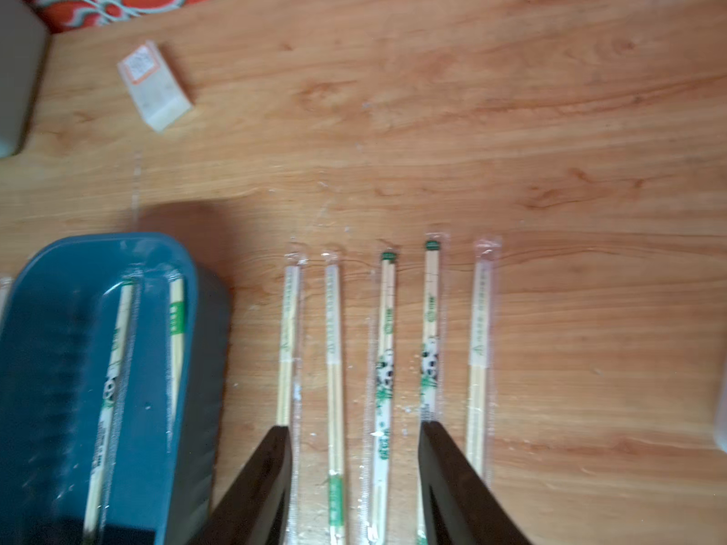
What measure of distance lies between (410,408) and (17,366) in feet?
1.009

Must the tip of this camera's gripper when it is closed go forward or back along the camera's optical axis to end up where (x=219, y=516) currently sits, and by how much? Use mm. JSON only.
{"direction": "back", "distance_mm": 34}

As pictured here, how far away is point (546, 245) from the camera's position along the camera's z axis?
237mm

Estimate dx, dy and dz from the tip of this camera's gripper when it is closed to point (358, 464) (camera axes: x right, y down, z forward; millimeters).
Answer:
(-2, 82, 129)

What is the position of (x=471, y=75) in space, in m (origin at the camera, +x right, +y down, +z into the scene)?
(0.099, -0.169, 0.280)

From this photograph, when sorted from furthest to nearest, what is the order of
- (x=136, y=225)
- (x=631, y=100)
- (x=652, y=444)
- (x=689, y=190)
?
(x=136, y=225), (x=631, y=100), (x=689, y=190), (x=652, y=444)

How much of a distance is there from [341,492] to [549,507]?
137 mm

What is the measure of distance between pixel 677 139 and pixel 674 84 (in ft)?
0.155

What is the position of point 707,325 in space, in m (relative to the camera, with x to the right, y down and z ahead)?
(0.229, 0.033, 0.210)

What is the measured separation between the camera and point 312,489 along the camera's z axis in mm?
226

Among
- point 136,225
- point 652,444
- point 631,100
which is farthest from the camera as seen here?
point 136,225

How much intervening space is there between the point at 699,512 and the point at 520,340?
0.426ft

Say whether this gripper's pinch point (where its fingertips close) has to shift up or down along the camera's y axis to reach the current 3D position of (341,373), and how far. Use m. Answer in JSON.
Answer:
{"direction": "down", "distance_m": 0.024}

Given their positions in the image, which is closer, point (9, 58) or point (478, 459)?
point (478, 459)

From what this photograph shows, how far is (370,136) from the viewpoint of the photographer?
28.3cm

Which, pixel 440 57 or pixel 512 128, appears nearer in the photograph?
pixel 512 128

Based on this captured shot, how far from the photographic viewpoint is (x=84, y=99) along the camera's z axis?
0.360 m

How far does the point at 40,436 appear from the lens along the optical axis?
242 mm

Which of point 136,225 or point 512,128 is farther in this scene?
point 136,225

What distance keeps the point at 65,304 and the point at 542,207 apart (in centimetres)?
40.9

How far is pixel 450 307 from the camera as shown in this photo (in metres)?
0.239

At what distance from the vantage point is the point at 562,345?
0.726 feet

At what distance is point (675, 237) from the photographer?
22.4cm

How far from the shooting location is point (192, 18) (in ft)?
1.182

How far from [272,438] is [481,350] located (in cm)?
17.4

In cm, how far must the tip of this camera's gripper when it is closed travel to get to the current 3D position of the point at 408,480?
15.6

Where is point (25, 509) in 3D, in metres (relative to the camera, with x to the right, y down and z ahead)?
(-0.259, 0.170, 0.230)
